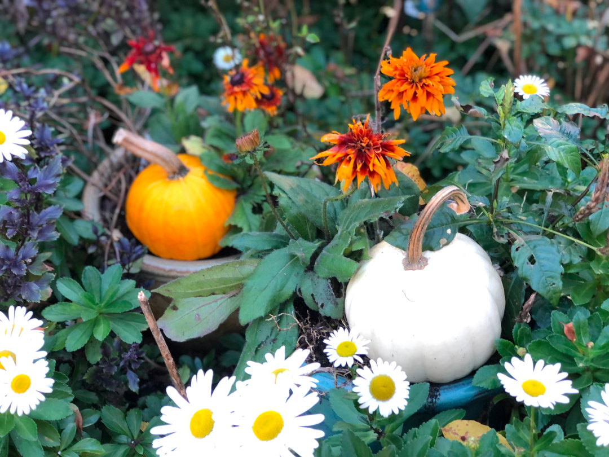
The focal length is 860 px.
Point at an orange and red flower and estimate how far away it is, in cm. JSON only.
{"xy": [362, 155], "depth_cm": 69.8}
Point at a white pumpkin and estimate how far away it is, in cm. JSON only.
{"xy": [428, 303], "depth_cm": 72.7}
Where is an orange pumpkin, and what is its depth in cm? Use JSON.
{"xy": [175, 203], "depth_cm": 93.4}
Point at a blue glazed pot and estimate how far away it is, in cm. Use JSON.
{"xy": [433, 404], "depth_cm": 75.0}
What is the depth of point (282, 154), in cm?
97.9
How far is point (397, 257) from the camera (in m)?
0.757
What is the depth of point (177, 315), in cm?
81.0
